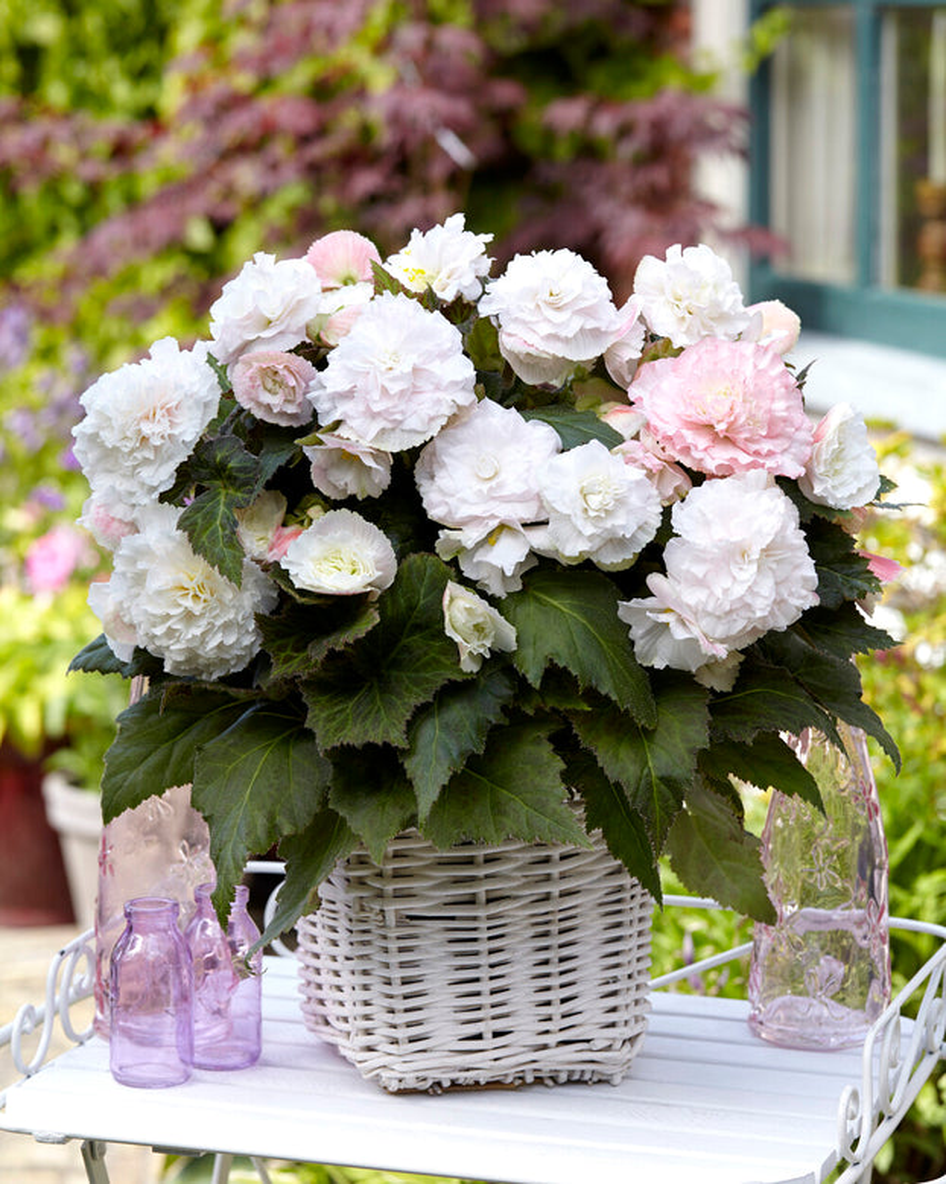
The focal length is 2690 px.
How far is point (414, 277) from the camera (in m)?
1.691
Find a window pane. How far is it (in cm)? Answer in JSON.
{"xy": [815, 145], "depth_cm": 408.7}
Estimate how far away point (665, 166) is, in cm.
392.1
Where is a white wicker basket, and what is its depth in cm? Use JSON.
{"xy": [478, 964], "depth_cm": 166.3}
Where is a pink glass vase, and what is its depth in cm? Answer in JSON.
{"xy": [825, 907], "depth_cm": 180.8}
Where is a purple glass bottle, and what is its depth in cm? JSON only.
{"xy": [151, 997], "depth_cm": 170.0}
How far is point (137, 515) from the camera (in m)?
1.649
